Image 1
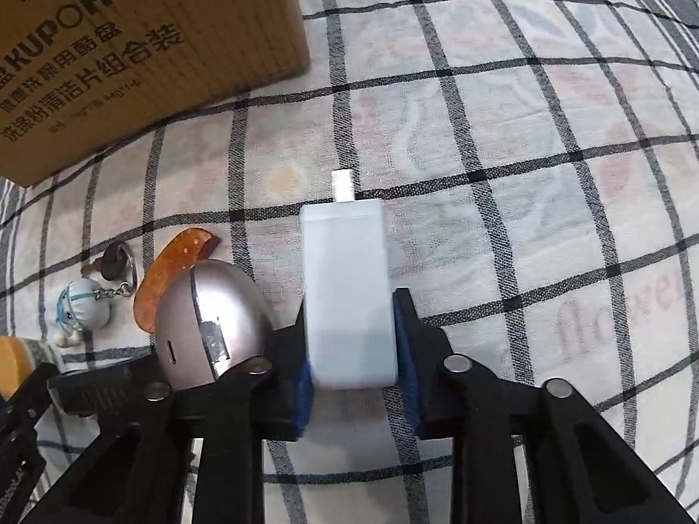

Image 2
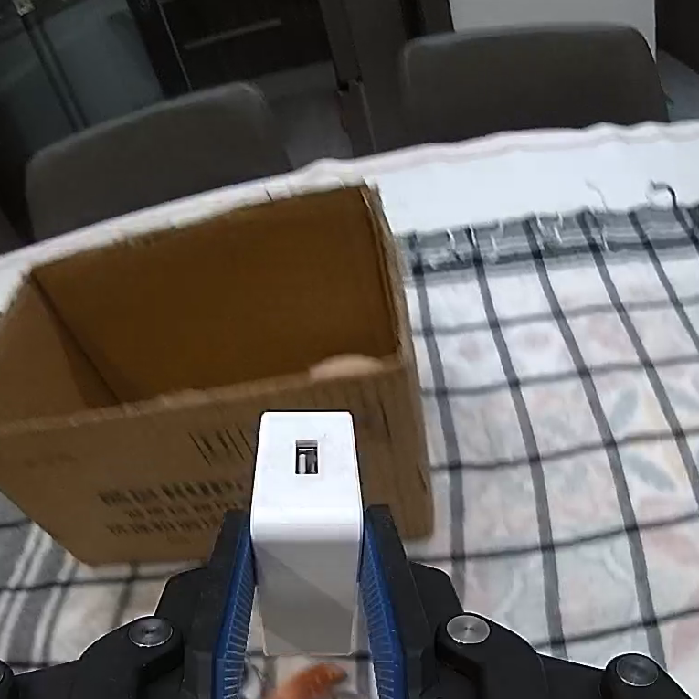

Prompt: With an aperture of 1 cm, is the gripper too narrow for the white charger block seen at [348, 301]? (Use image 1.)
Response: Yes.

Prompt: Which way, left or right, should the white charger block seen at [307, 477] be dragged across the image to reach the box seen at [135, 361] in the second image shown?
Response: Left.

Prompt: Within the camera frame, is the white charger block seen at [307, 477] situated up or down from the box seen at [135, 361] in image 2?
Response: Down.

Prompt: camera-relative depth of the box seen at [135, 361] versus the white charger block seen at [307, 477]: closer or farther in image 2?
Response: Farther.

